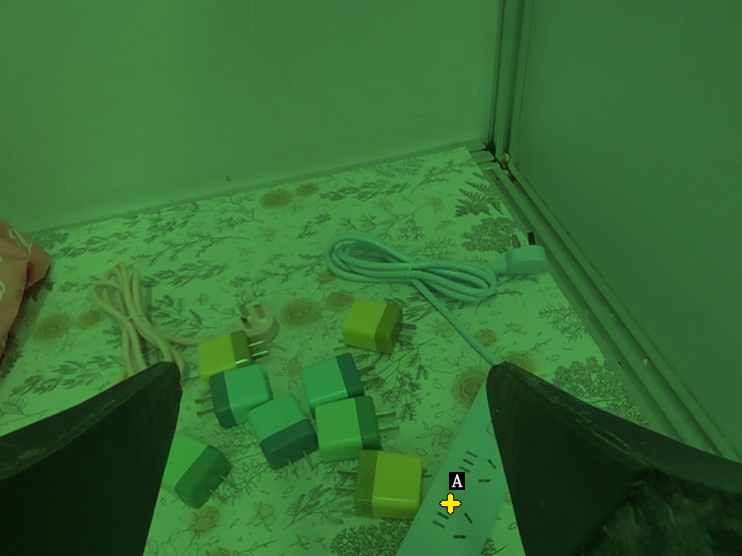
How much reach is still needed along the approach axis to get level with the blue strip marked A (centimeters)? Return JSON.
{"result_cm": 4.6}

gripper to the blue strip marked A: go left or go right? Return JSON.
{"result": "right"}

